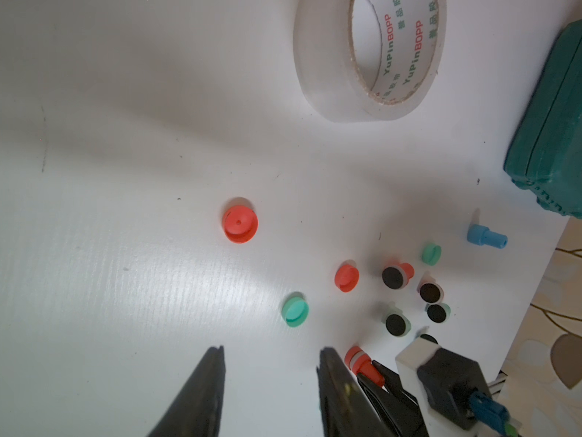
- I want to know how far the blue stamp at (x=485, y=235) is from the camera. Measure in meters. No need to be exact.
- 0.33 meters
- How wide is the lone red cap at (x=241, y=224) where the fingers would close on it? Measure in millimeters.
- 27 millimeters
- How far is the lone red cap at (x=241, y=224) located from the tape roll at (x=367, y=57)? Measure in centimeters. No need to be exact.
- 16 centimeters
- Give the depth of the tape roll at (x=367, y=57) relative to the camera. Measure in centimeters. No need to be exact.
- 20 centimeters
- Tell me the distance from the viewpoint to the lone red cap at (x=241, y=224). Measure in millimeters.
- 187 millimeters
